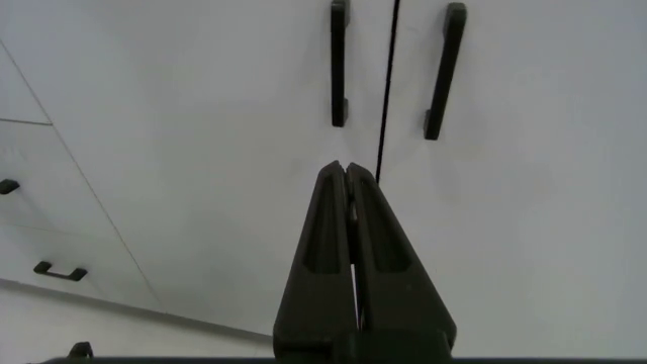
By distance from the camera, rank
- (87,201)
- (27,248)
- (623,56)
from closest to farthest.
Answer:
(623,56)
(87,201)
(27,248)

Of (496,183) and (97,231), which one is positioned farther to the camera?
(97,231)

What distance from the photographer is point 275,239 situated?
41.0 centimetres

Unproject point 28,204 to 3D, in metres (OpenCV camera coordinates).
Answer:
(-0.444, 0.033, 0.496)

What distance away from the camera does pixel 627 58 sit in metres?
0.203

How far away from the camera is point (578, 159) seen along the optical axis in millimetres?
253

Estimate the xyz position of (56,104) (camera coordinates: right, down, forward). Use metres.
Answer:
(-0.274, -0.080, 0.336)

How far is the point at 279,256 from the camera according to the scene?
1.418 feet

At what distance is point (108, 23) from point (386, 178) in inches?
10.41

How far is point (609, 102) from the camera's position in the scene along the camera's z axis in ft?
0.729

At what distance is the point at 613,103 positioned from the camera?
222 millimetres

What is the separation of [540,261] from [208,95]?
0.359m

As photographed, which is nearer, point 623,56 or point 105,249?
point 623,56

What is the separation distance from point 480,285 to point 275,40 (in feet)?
1.116

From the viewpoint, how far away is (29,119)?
0.362 meters

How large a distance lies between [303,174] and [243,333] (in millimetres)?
536

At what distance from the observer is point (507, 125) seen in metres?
0.248

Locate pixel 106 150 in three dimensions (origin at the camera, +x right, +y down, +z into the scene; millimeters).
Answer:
(-241, -36, 367)

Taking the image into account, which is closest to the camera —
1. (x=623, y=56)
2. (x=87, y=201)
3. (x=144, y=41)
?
(x=623, y=56)

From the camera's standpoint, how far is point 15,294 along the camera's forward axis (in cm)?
81.1

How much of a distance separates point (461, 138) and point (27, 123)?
0.454m

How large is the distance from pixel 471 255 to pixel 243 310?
0.393m

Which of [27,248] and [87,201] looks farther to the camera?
[27,248]
